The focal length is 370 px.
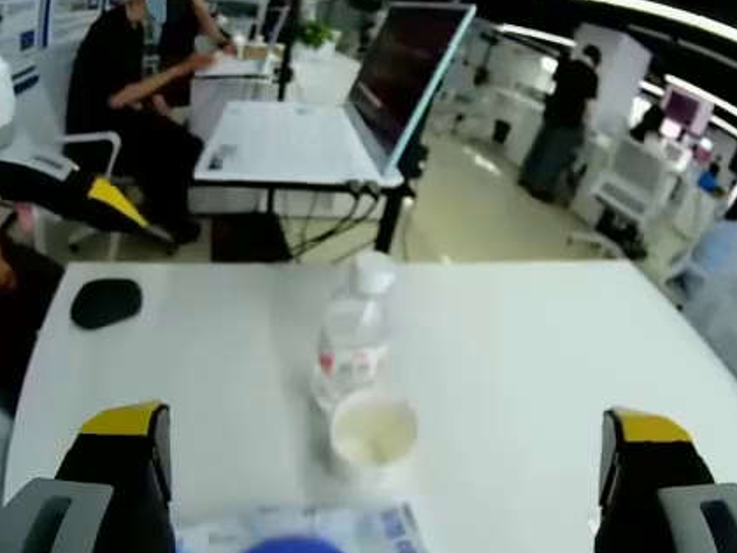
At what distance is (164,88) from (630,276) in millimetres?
1574

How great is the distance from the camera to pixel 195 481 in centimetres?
26.4

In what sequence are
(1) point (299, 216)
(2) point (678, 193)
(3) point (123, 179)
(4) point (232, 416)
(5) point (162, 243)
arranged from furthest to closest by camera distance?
(2) point (678, 193), (1) point (299, 216), (5) point (162, 243), (3) point (123, 179), (4) point (232, 416)

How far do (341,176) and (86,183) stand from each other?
1.037ft

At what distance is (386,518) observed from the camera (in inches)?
10.50

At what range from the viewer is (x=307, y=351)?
0.414 m

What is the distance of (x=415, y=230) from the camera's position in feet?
7.499

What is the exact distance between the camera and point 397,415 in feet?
0.954

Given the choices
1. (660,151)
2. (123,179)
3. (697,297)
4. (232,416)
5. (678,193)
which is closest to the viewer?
(232,416)

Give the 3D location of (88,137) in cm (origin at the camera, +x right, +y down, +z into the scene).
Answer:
(-97.7, -45.3, 95.1)

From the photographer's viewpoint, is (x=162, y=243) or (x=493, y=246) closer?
(x=162, y=243)

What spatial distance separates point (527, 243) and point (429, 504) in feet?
8.160

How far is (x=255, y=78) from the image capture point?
4.048 ft

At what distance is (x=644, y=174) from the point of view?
1.973 m

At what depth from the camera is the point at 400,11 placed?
1.763 ft

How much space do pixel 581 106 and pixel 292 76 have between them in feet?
8.909

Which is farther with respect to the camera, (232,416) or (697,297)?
(697,297)

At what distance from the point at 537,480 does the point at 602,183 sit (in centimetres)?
262.6

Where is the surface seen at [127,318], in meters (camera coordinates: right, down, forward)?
(-0.288, 0.055, 0.376)

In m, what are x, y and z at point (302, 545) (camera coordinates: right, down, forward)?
(-0.054, 0.216, 0.238)

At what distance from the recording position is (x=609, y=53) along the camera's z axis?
3.394 meters

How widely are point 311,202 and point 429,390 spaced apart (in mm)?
1574

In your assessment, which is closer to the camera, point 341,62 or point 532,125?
point 341,62
